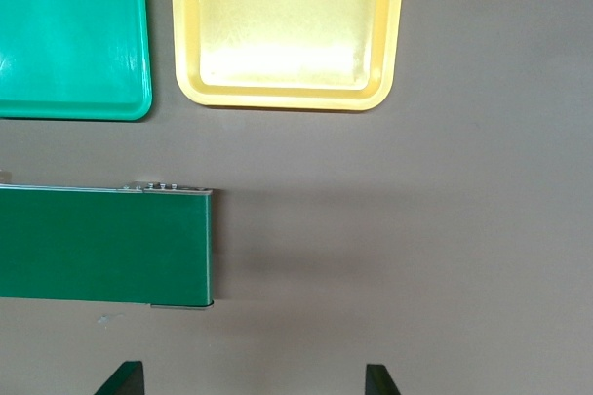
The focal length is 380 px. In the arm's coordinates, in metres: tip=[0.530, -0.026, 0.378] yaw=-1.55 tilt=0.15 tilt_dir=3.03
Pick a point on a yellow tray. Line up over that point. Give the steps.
Yellow tray: at (298, 54)
Where the gripper would land: (277, 208)
Offset right in the image: about 0.029 m
Offset up in the image: about 0.198 m
Image right, in the arm's axes = (cos(yaw), sin(yaw)) = (cos(-1.55), sin(-1.55)) = (0.021, -1.000)
Image up, in the arm's axes = (-sin(yaw), cos(yaw)) = (1.000, 0.021)
Move = offset right * image right + offset up * image up = 0.029 * (0.021, -1.000) + 0.198 * (1.000, 0.021) = (0.199, -0.025) m
Goal = tip + move = (0.530, -0.026) + (0.199, -0.025) = (0.729, -0.051) m
Length of the move = sqrt(0.199^2 + (-0.025)^2) = 0.201 m
Lined up before the move (within 0.02 m)? 0.201 >= 0.02, so no
